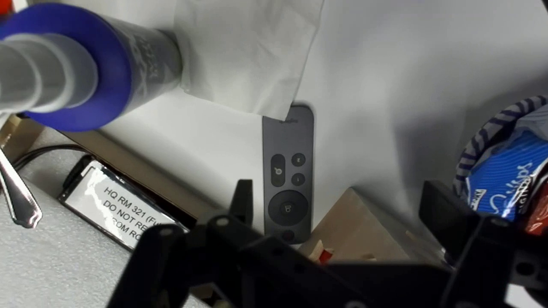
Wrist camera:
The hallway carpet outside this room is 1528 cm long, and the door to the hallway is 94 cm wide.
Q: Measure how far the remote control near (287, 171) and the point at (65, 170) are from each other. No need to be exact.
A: 7 inches.
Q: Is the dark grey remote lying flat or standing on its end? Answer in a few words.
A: Lying flat
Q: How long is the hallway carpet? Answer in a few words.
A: 1528 cm
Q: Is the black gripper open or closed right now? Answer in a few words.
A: It's open
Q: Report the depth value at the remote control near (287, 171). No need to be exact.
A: 11 inches.
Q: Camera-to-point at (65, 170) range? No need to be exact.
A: 10 inches.
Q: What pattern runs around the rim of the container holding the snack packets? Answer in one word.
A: Stripes
